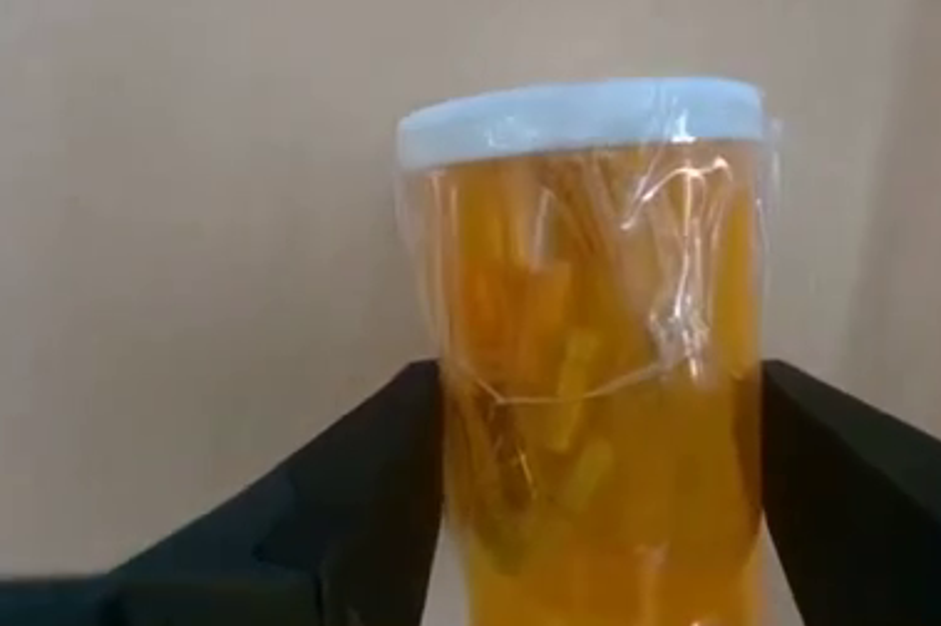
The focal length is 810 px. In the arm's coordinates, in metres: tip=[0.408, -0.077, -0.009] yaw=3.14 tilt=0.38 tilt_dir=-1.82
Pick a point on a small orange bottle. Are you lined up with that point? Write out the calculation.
Small orange bottle: at (584, 388)
Spot straight below the gripper: (604, 400)
Gap right in the image ≈ -0.007 m
Gap up in the image ≈ 0.005 m
Image right, in the arm's axes = (cos(yaw), sin(yaw)) = (cos(3.14), sin(3.14)) = (-1.000, 0.002)
Image up, in the arm's axes = (-sin(yaw), cos(yaw)) = (-0.002, -1.000)
Move = gap right × image right + gap up × image up = -0.007 × (-1.000, 0.002) + 0.005 × (-0.002, -1.000) = (0.007, -0.005) m
Goal = tip + move = (0.408, -0.077) + (0.007, -0.005) = (0.415, -0.082) m
Distance to move = √(0.007² + (-0.005)²) = 0.009 m
Lined up (within 0.02 m)? 0.009 < 0.02, so yes
